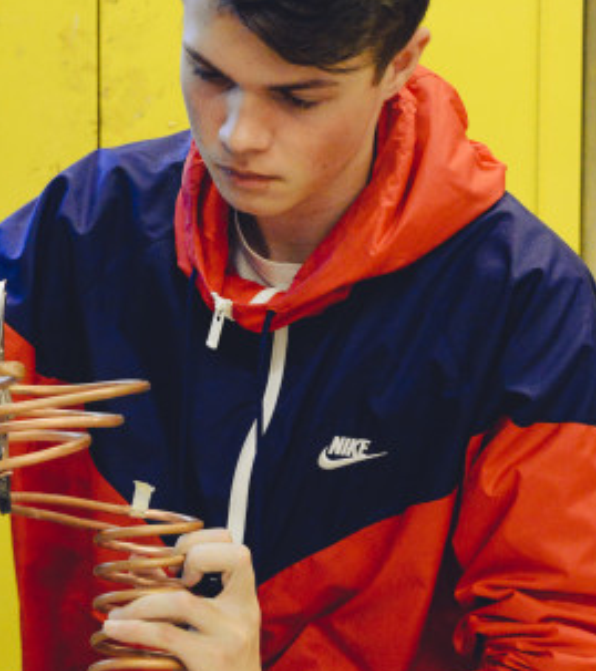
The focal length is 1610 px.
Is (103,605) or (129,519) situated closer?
(103,605)

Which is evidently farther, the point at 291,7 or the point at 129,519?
the point at 129,519

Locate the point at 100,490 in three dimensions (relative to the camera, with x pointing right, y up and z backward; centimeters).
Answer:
(-20, -16, -161)

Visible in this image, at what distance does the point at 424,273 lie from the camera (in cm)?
153

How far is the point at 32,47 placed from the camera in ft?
9.05

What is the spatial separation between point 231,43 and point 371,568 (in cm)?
52

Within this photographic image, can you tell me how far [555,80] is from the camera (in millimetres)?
2754

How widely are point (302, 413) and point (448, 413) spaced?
0.46 feet

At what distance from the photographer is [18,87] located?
2766 millimetres

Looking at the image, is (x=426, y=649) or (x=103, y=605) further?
(x=426, y=649)

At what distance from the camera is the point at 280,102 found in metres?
1.39

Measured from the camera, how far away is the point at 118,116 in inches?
109

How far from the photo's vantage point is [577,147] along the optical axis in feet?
9.13

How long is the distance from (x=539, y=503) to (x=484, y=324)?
0.59 ft

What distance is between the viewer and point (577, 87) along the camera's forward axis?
2767mm

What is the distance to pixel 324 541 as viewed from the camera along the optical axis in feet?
5.03

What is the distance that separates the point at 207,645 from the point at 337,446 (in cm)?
33

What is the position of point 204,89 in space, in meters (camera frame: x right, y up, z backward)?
(-0.08, 0.21, -1.40)

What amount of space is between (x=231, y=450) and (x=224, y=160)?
1.02ft

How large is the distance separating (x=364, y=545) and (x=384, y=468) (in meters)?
0.08

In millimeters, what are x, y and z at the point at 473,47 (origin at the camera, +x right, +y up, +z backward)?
(298, 491, -2755)
